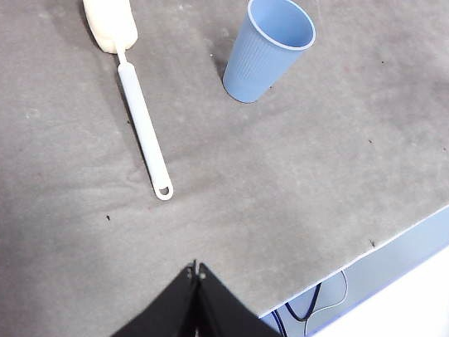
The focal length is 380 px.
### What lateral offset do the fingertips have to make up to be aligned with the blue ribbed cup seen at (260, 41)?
right: 68 mm

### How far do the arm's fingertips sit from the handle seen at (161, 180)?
about 268 mm

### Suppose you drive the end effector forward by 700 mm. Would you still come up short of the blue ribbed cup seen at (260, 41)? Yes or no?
no

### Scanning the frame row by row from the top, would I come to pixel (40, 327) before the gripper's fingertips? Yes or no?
no

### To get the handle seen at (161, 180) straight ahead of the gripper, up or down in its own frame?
down

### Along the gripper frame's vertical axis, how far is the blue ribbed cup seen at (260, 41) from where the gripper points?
up: 89 mm

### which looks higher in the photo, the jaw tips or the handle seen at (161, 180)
the handle seen at (161, 180)

